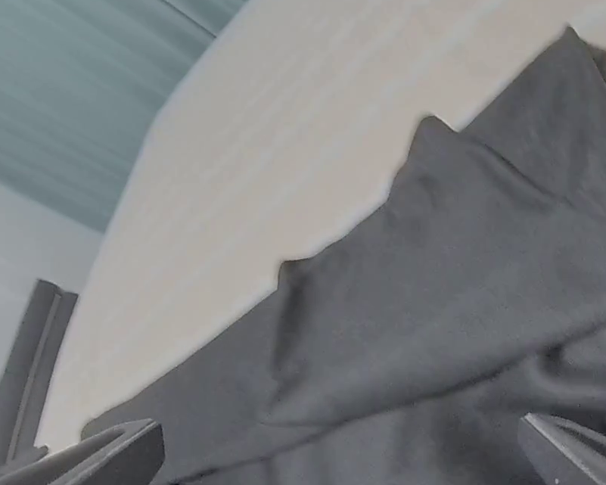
(1) Which one is farther, camera-wise: pixel 20,427 or pixel 227,405?
Solution: Pixel 20,427
(2) Tell me the distance from the viewpoint to pixel 538,252. Measure in inches. Roughly is fine.
Solution: 4 in
(3) How do pixel 79,274 and pixel 533,348 compare, which is closer to the camera?
Solution: Pixel 533,348
(4) the depth at pixel 439,71? Measure in inches. Roughly is fine.
Solution: 9 in
(5) Is it more than 180 in from the camera to pixel 38,197?
Solution: No
